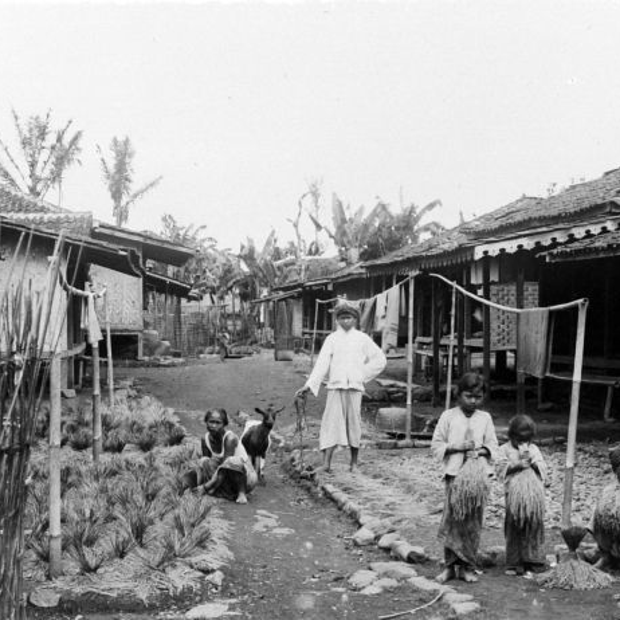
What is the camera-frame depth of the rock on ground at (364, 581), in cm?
543.0
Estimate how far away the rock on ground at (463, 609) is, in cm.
482.0
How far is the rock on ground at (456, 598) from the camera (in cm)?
499.6
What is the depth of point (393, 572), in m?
5.613
